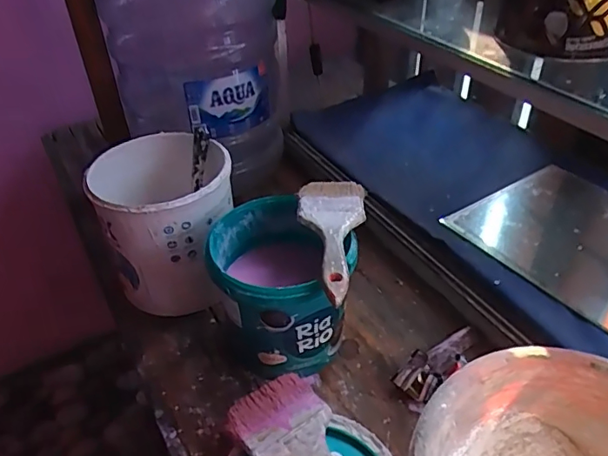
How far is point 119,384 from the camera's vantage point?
1.354 m

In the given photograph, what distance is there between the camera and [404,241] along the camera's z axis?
28.29 inches

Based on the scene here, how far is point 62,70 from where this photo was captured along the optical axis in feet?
2.850

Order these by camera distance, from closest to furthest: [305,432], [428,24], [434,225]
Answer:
[305,432] < [428,24] < [434,225]

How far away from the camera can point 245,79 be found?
0.747m

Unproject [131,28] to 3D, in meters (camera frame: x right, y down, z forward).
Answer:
(-0.238, -0.276, 0.704)

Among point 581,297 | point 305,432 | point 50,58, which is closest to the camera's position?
point 305,432

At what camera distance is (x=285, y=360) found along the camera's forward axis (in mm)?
579

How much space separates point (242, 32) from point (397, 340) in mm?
473

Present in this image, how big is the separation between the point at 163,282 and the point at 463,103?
0.731m

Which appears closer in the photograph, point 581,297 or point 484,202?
point 484,202

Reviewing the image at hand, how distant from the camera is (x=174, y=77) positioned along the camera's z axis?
0.722m

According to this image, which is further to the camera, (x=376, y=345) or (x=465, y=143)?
(x=465, y=143)

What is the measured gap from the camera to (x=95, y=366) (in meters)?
1.386

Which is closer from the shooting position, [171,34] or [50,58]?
[171,34]

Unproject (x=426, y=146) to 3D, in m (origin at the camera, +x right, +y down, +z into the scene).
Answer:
(0.225, -0.149, 0.942)

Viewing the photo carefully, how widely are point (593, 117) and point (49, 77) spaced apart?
2.867 feet

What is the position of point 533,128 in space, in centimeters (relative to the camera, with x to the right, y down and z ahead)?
(46.7, -20.3, 105.1)

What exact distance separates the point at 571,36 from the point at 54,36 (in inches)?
28.06

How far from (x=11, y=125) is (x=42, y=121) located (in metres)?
0.087

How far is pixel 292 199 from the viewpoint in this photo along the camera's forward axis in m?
0.622

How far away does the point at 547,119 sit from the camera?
102.9cm

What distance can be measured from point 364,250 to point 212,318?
0.760ft
